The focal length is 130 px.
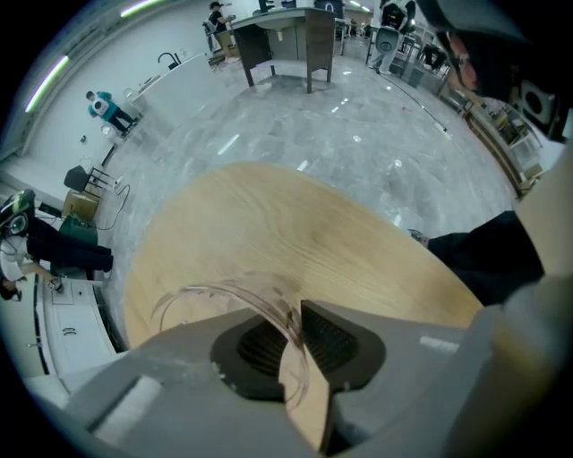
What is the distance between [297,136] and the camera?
2.406 feet

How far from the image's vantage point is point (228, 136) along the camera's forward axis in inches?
31.27

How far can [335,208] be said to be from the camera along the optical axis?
0.147 metres

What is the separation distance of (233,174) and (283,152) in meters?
0.666

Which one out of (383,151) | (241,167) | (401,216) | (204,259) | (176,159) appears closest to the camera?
(204,259)

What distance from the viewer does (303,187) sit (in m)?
0.153

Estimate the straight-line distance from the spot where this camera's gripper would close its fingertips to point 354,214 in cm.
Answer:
10.3

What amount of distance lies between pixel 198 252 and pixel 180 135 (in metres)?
1.516

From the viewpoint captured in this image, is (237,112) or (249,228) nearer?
(249,228)

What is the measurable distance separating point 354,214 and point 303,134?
83.1 cm

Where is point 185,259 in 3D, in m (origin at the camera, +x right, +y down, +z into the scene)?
(-0.131, 0.036, 0.144)

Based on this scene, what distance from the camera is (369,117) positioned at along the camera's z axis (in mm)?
751

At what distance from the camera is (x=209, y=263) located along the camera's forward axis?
14.2 centimetres

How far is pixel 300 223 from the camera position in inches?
5.85

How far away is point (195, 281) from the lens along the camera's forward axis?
0.139 m

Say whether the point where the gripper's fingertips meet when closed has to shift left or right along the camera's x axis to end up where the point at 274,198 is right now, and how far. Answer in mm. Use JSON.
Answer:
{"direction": "left", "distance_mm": 26}

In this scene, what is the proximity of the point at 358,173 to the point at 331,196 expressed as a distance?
65.5 centimetres

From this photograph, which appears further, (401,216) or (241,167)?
(401,216)

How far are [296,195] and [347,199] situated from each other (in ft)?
0.195

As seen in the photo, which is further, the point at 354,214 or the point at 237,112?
the point at 237,112

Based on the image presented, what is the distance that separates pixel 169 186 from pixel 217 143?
18.10 inches

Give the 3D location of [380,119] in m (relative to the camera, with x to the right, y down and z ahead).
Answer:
(0.693, -0.867, 0.745)

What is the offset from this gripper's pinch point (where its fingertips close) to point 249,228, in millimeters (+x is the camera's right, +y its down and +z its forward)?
(-55, -57, 41)

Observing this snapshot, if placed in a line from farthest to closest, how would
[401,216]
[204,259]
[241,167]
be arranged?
1. [401,216]
2. [241,167]
3. [204,259]

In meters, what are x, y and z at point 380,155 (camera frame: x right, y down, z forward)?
(0.553, -0.467, 0.668)

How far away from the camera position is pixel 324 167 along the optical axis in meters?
0.668
